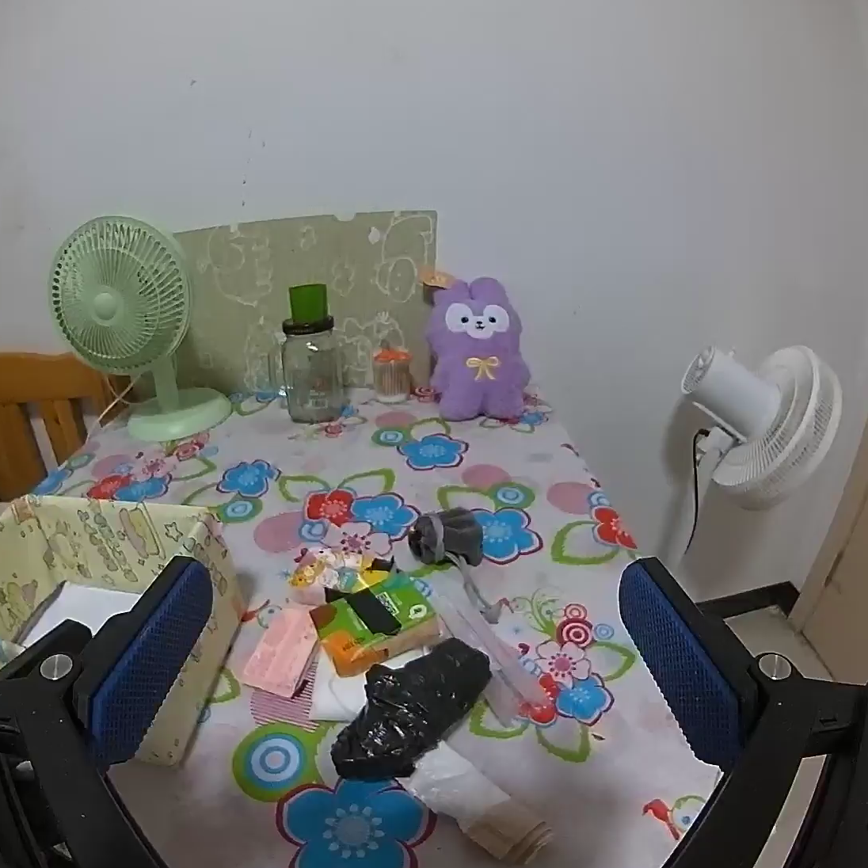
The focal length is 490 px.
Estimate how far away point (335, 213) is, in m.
0.698
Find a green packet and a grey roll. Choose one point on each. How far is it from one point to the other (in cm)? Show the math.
Green packet: pixel (377, 624), depth ≈ 28.3 cm
Grey roll: pixel (446, 537), depth ≈ 38.5 cm
Difference across the image ≈ 5.8 cm
Depth difference = 38.5 - 28.3 = 10.2 cm
Total distance = sqrt(difference across the image^2 + depth difference^2) = sqrt(5.8^2 + 10.2^2) = 11.7 cm
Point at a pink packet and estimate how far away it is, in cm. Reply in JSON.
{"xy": [282, 648], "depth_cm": 30.2}
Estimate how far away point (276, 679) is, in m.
0.279
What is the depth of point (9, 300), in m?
0.709
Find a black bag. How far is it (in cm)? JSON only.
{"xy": [413, 703], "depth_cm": 22.4}
